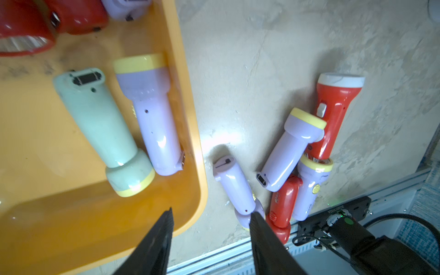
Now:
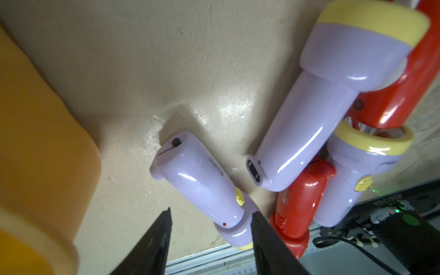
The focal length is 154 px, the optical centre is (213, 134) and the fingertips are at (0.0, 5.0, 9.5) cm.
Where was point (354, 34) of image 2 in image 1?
[302, 122]
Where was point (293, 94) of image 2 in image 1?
[281, 140]
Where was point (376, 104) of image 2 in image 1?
[317, 147]
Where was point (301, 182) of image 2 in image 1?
[285, 188]
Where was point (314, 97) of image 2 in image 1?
[290, 143]
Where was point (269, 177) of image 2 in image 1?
[270, 182]
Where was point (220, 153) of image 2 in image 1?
[243, 169]
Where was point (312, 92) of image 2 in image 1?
[289, 141]
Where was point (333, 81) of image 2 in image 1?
[297, 137]
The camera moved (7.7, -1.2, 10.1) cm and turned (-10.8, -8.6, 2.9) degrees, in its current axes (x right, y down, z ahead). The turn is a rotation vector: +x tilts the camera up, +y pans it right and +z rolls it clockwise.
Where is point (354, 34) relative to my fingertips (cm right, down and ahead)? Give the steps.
In image 1: (302, 122)
Lens distortion: small, but non-square pixels can throw off triangulation
Depth ≈ 7.8 cm
Right of the camera ≈ 7.2 cm
Down from the camera ≈ -4.8 cm
Offset = (right, down, depth) − fingertips = (7.2, -4.8, 7.8) − (0.0, 5.0, 9.5) = (7.2, -9.8, -1.7) cm
Between the fingers? no
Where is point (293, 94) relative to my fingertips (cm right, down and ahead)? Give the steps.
In image 1: (281, 140)
Lens distortion: small
Corrected for the turn = (281, 140) rotated by (10.8, 8.6, -2.9) degrees = (312, 106)
Shift in x = 312 − 293 = 19 px
Pixels from centre = 312 − 213 = 99 px
Depth = (focal length × move right − pixels from centre × move ahead) ÷ shift = (154 × 7.7 − 99 × 10.1) ÷ 19 = (1185.8 − 999.9) ÷ 19 = 185.9 ÷ 19 = 9.8 cm
Right of the camera ≈ 5.1 cm
Down from the camera ≈ -2.4 cm
Offset = (right, down, depth) − fingertips = (5.1, -2.4, 9.8) − (0.0, 5.0, 9.5) = (5.1, -7.4, 0.3) cm
Between the fingers? no
